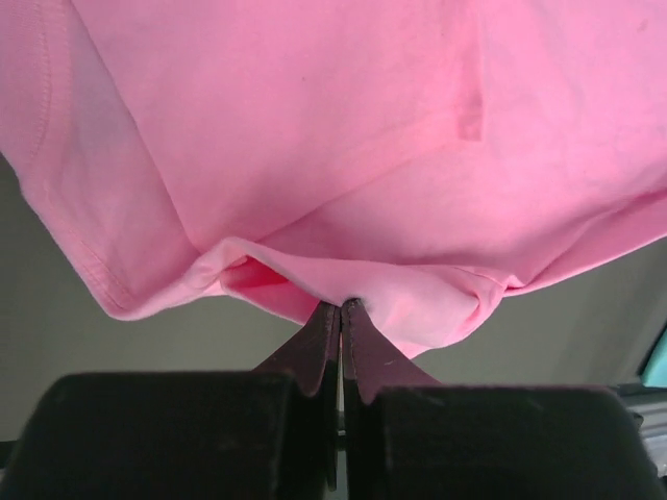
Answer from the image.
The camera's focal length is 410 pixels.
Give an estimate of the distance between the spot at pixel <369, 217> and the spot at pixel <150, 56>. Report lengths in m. 0.14
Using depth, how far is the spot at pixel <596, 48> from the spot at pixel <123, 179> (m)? 0.30
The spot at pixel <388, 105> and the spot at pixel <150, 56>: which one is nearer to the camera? spot at pixel <150, 56>
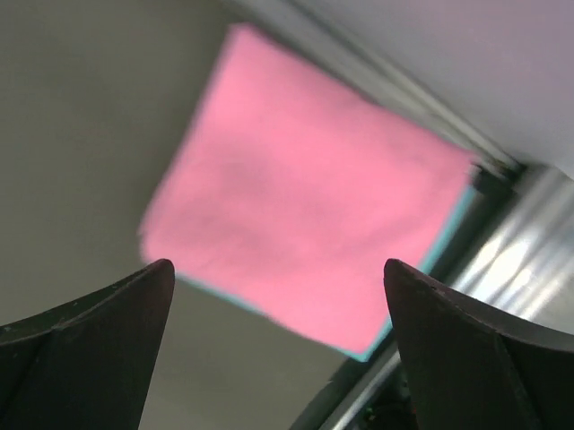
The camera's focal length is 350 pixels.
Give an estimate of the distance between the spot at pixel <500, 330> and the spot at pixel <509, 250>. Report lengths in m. 0.33
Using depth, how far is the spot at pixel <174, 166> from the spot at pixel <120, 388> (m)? 0.24
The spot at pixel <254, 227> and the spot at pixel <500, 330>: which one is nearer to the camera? spot at pixel <500, 330>
